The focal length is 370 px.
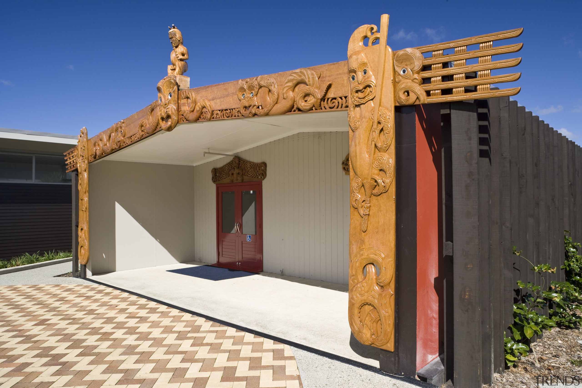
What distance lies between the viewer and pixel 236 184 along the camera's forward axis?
8.77 m

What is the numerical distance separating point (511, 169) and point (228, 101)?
3341 mm

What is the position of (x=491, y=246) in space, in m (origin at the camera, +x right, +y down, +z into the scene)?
(1.59, 0.42, 2.92)

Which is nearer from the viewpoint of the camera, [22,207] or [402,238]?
[402,238]

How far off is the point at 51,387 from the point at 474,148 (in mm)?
3966

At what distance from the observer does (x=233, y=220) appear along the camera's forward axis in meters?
8.88

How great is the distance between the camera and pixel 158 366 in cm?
342

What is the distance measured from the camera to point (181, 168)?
9852 millimetres

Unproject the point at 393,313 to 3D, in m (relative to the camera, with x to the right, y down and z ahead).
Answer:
(0.85, 0.99, 3.04)

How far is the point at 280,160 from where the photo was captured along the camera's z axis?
779cm

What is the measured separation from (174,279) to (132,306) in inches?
74.5

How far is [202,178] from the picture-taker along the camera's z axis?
983cm

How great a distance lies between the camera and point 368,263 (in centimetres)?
319

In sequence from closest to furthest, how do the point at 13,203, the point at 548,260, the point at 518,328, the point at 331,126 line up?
the point at 518,328 → the point at 548,260 → the point at 331,126 → the point at 13,203

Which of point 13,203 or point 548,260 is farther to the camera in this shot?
point 13,203

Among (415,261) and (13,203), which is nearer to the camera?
(415,261)

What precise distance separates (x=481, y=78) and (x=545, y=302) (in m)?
2.40

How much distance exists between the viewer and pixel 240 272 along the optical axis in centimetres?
823

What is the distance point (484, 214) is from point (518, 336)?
1236mm

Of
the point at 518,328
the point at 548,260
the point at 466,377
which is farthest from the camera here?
the point at 548,260

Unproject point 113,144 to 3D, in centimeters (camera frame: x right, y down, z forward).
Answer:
(-346, -97, 715)

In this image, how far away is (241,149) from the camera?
859 centimetres

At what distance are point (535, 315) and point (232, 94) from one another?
13.4ft
